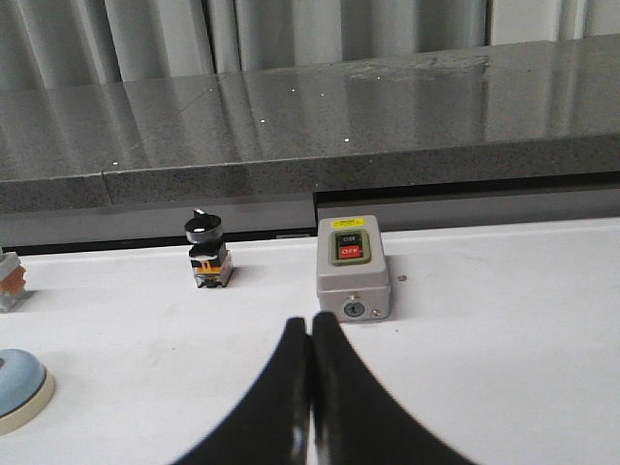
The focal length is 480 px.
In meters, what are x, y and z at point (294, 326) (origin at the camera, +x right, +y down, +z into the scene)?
(-0.003, 0.023, 0.105)

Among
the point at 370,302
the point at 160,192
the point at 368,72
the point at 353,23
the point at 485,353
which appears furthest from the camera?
the point at 353,23

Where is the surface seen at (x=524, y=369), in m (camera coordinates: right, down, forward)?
(0.151, 0.103, 0.333)

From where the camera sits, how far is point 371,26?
1062 mm

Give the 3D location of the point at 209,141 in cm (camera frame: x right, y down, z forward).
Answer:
(-11.8, -9.6, 57.8)

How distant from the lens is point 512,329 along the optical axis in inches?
14.51

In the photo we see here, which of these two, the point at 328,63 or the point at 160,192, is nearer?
the point at 160,192

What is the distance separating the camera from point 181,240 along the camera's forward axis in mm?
557

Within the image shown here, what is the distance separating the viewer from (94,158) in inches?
22.19

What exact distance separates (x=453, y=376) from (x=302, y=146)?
0.289 metres

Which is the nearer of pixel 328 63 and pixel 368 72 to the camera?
pixel 368 72

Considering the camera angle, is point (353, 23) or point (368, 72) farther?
point (353, 23)

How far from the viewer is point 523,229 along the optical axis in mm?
500

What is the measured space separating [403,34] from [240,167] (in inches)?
27.51

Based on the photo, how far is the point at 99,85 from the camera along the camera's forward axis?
1.064 m

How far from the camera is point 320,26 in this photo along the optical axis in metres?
1.038

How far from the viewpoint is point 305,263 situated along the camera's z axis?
0.488 m

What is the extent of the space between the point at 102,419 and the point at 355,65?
32.05 inches

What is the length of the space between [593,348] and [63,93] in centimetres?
103.9

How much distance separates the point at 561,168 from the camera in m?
0.469

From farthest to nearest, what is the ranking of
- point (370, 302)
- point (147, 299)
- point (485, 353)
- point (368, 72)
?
point (368, 72)
point (147, 299)
point (370, 302)
point (485, 353)

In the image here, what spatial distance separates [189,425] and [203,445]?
28.6 centimetres

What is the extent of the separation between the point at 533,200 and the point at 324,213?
0.220m
